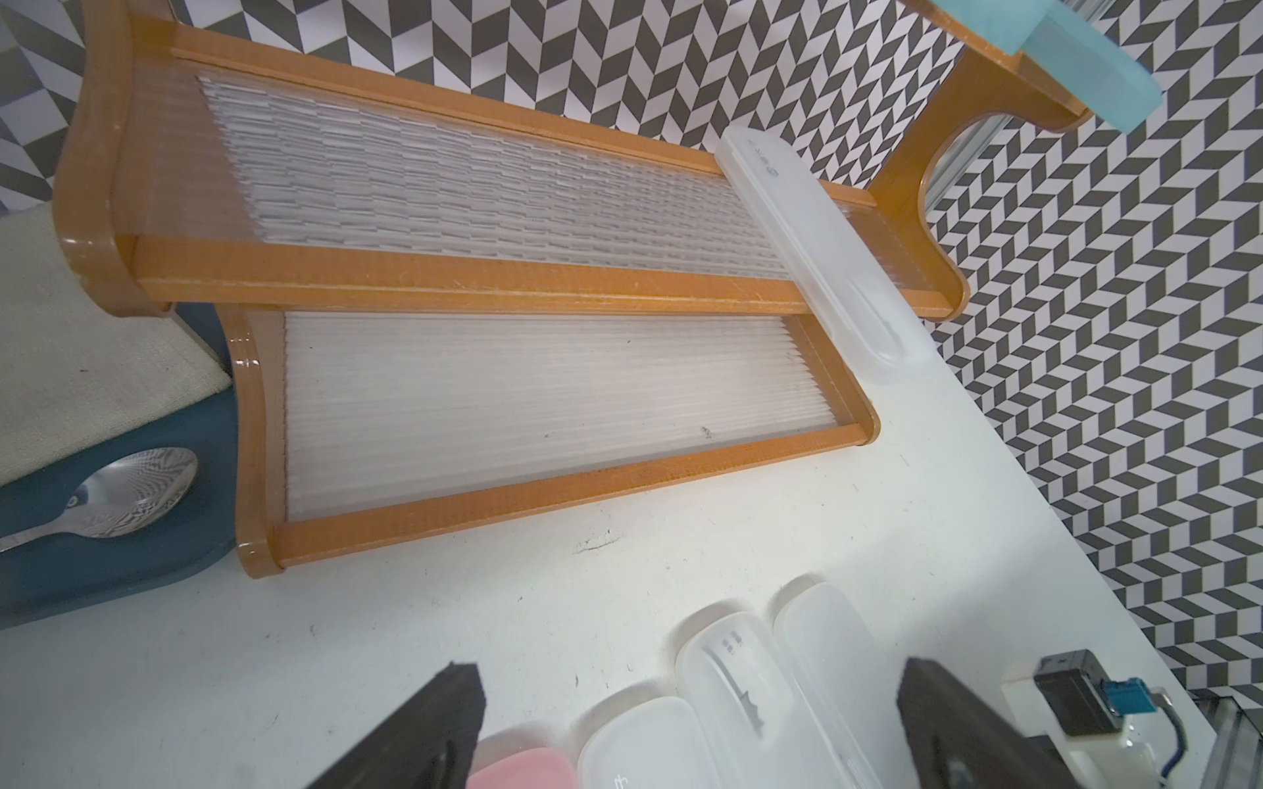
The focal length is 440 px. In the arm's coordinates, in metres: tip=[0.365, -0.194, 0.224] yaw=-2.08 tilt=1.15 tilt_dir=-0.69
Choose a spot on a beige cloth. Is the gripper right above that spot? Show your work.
Beige cloth: at (151, 363)
Where the gripper would land: (529, 734)
Error right in the image ≈ -0.237 m
Error up in the image ≈ 0.153 m
Image right, in the arm's axes = (cos(yaw), sin(yaw)) = (cos(-2.08), sin(-2.08)) = (-0.487, -0.873)
Image up, in the arm's axes = (-sin(yaw), cos(yaw)) = (0.873, -0.487)
Move = error right × image right + error up × image up = -0.237 × (-0.487, -0.873) + 0.153 × (0.873, -0.487) = (0.249, 0.132) m
Target = tip + move = (0.365, -0.194) + (0.249, 0.132) = (0.614, -0.062) m
Distance to move = √(0.249² + 0.132²) = 0.282 m
Lined up (within 0.02 m)? 0.282 ≥ 0.02, so no
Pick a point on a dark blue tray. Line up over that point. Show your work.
Dark blue tray: at (168, 549)
Where the gripper would land: (529, 734)
Error right in the image ≈ -0.192 m
Error up in the image ≈ 0.068 m
Image right, in the arm's axes = (cos(yaw), sin(yaw)) = (cos(-2.08), sin(-2.08)) = (-0.487, -0.873)
Image up, in the arm's axes = (-sin(yaw), cos(yaw)) = (0.873, -0.487)
Move = error right × image right + error up × image up = -0.192 × (-0.487, -0.873) + 0.068 × (0.873, -0.487) = (0.153, 0.135) m
Target = tip + move = (0.365, -0.194) + (0.153, 0.135) = (0.518, -0.059) m
Distance to move = √(0.153² + 0.135²) = 0.204 m
Lined up to begin with (within 0.02 m)? 0.204 ≥ 0.02, so no
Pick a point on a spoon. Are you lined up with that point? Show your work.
Spoon: at (155, 467)
Where the gripper would land: (529, 734)
Error right in the image ≈ -0.208 m
Error up in the image ≈ 0.099 m
Image right, in the arm's axes = (cos(yaw), sin(yaw)) = (cos(-2.08), sin(-2.08)) = (-0.487, -0.873)
Image up, in the arm's axes = (-sin(yaw), cos(yaw)) = (0.873, -0.487)
Move = error right × image right + error up × image up = -0.208 × (-0.487, -0.873) + 0.099 × (0.873, -0.487) = (0.188, 0.133) m
Target = tip + move = (0.365, -0.194) + (0.188, 0.133) = (0.553, -0.061) m
Distance to move = √(0.188² + 0.133²) = 0.230 m
Lined up (within 0.02 m)? 0.230 ≥ 0.02, so no
